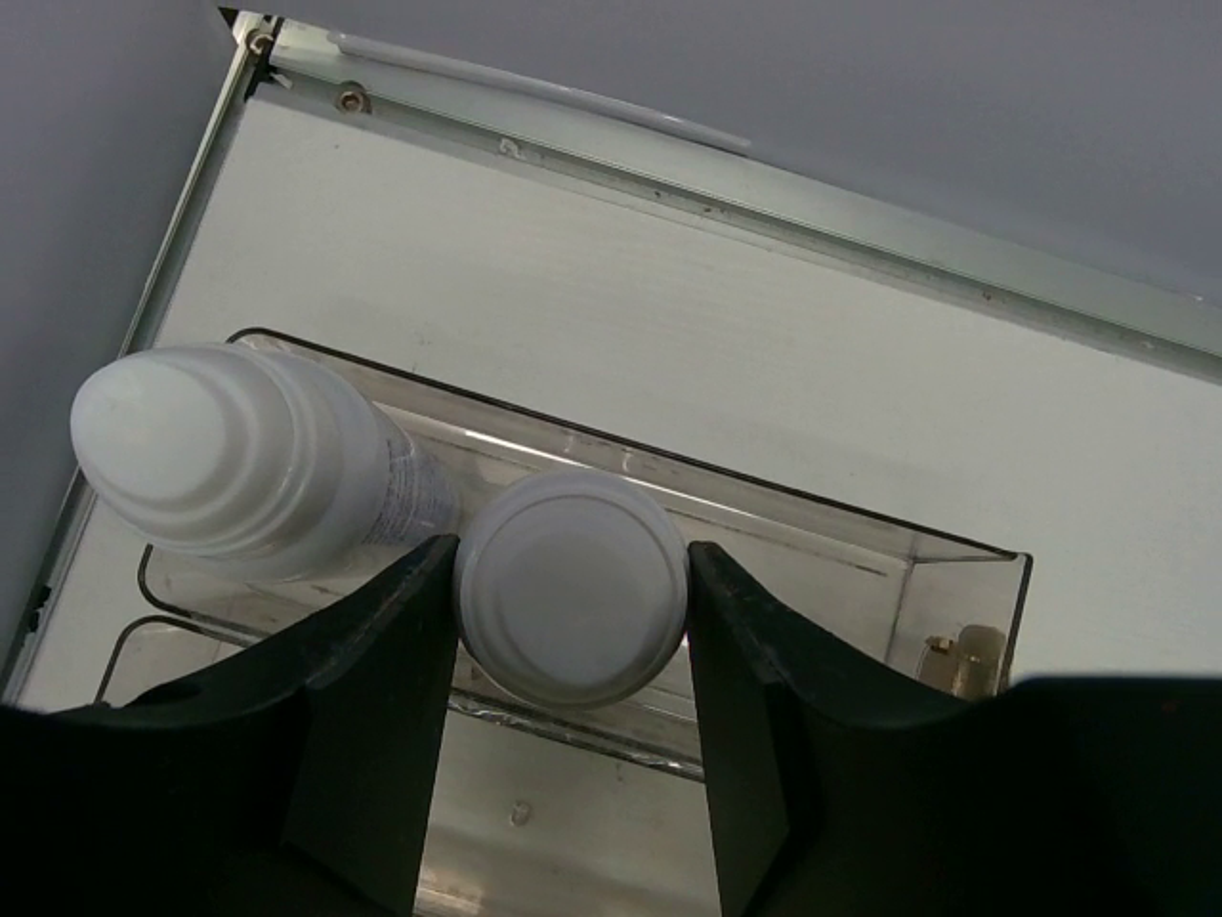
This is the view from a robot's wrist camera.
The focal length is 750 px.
Operator: Before I do anything, I need to know how wide the white bottle at 573,595 is. Answer in m.
Robot: 0.040m
Operator: How far off is the white bottle at 573,595 from whoever took this picture in m?
Robot: 0.124m
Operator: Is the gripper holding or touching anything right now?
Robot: Yes, its two black fingers are closed on either side of a round, white-topped object.
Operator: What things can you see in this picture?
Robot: I can see a white bottle with printed text, a round white-topped object, clear plastic bins, a pale board with metal rails along its edges, and black gripper fingers.
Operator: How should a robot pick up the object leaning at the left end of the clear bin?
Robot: Grip it gently around its rounded sides and lift it straight out so it doesn't catch on the bin's rim.
